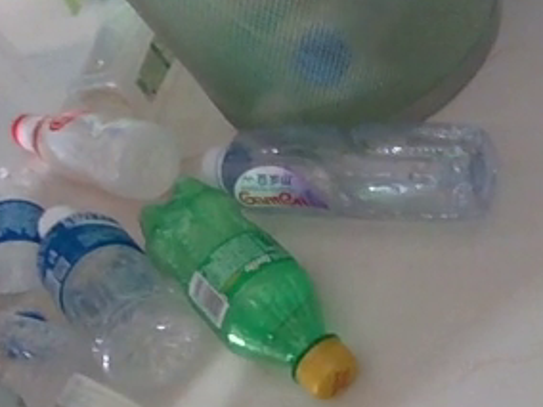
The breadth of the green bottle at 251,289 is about 56 mm.
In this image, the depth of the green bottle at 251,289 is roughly 391 mm.
